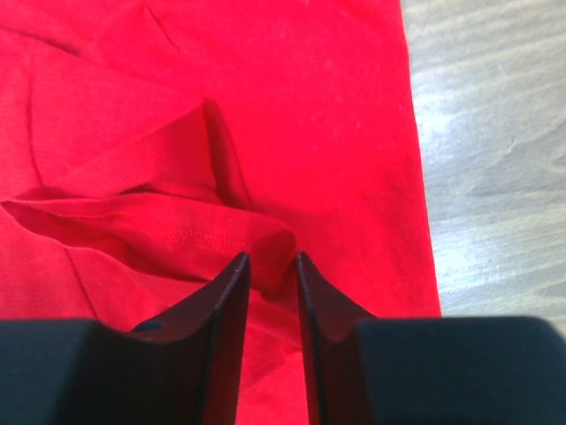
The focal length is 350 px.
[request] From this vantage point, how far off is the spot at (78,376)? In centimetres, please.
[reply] Close to 3.5 centimetres.
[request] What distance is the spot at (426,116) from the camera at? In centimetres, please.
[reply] Estimated at 16.3 centimetres.
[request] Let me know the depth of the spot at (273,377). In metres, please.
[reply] Maybe 0.184 metres.
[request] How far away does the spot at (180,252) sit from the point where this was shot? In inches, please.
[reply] About 6.4 inches.
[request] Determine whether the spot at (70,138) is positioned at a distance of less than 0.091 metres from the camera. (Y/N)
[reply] N.
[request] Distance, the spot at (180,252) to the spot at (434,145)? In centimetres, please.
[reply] Approximately 13.0 centimetres.
